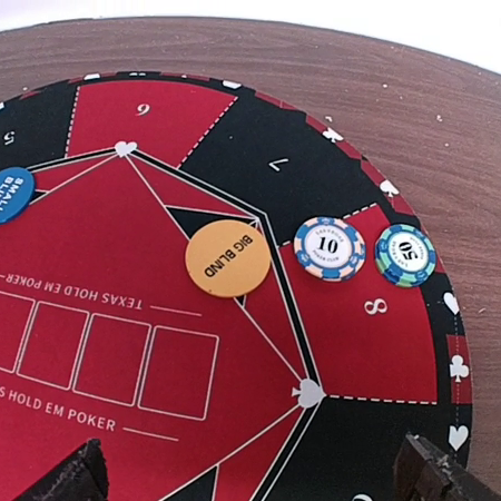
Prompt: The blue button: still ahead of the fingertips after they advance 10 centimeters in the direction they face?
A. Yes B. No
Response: A.

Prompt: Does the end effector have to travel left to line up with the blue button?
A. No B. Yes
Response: B.

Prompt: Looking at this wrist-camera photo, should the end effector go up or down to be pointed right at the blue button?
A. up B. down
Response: A.

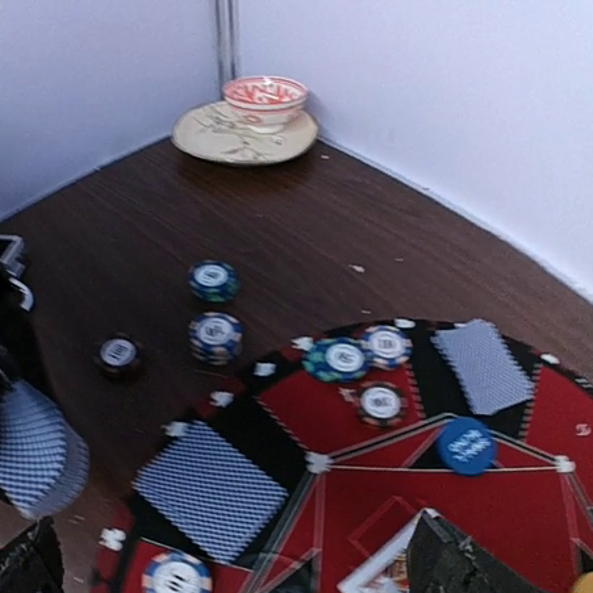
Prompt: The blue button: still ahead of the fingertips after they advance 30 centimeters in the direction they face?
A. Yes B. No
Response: B.

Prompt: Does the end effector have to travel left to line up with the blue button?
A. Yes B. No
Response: B.

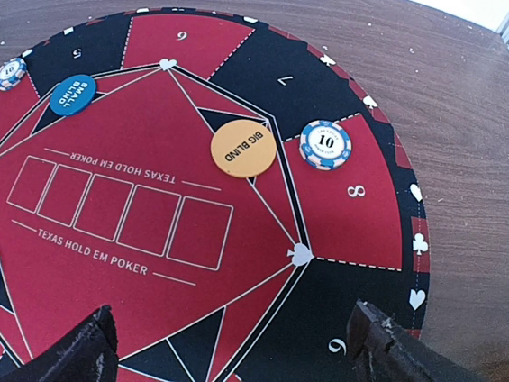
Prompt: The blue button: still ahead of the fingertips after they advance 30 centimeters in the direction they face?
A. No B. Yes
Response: A.

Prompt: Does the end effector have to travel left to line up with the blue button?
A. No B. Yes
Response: B.

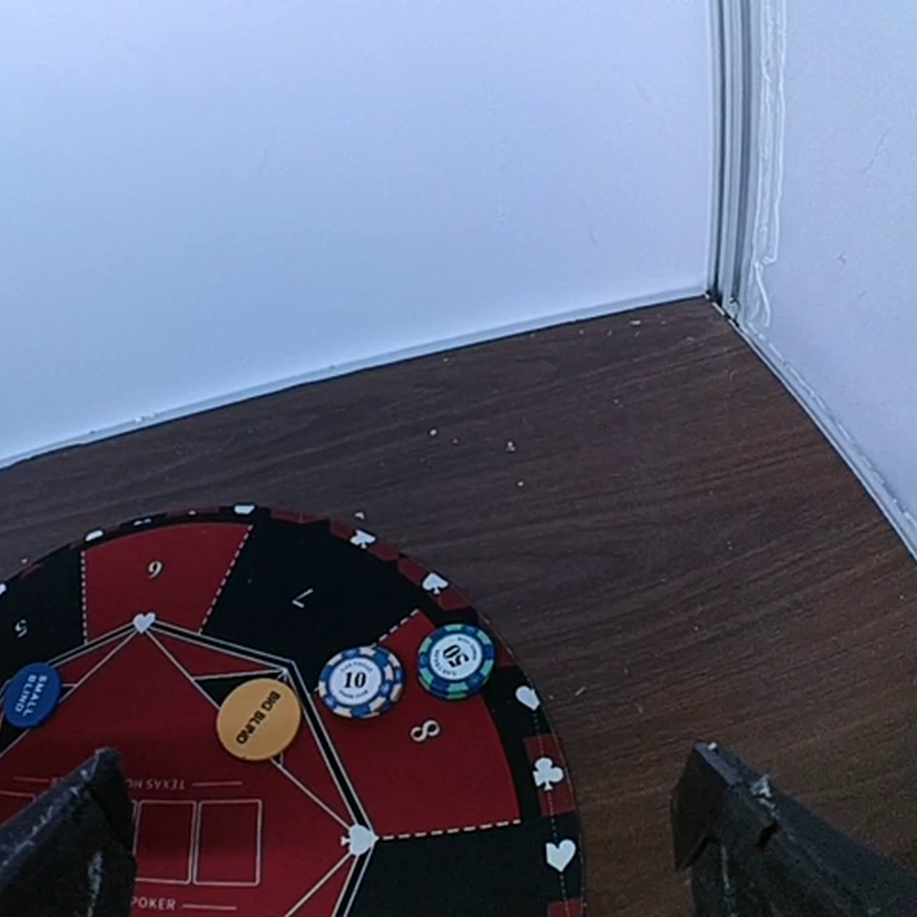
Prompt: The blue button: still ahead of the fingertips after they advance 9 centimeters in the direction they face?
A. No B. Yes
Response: B.

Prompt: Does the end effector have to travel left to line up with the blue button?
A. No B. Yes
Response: B.

